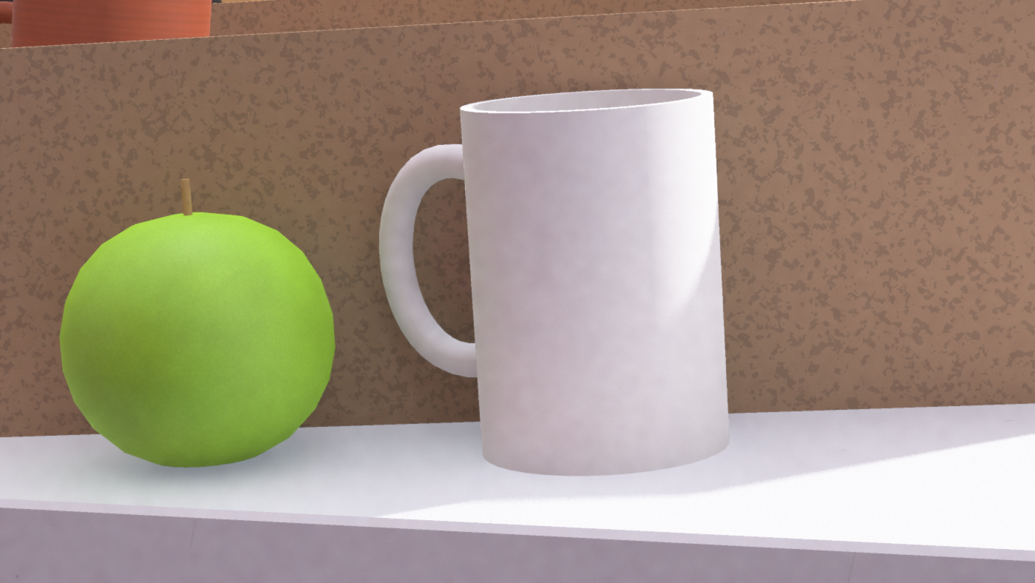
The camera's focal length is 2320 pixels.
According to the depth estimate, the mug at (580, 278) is 62 centimeters from the camera.
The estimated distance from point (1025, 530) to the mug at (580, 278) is 14 centimeters.
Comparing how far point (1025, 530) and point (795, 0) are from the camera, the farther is point (795, 0).
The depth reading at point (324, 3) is 109 centimeters.
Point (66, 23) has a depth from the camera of 99 centimeters.
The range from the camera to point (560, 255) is 62 centimeters.
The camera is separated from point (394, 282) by 68 centimeters.
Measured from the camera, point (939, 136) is 67 centimeters away.
